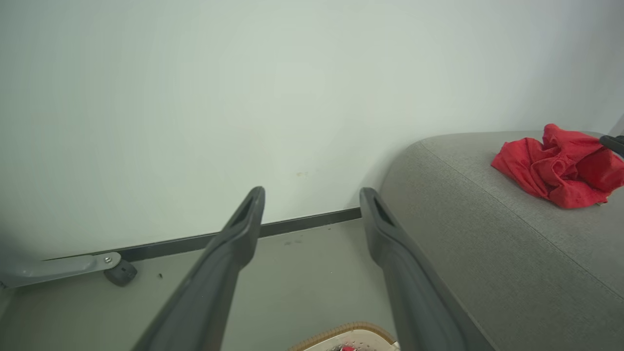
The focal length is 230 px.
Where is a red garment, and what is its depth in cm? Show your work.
Pixel: (568, 171)
Opposite edges: (547, 199), (575, 131)
Span in pixels = √((575 − 547)² + (199 − 131)²) = 74 px
Actual span ≈ 12.3 cm
Depth = focal length × actual span ÷ span in pixels = 230 × 12.3 ÷ 74 = 38.2 cm
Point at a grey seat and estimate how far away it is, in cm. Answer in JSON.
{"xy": [525, 255], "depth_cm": 37.8}
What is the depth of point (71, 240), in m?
0.482
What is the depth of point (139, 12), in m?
0.327
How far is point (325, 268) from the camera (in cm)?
64.0
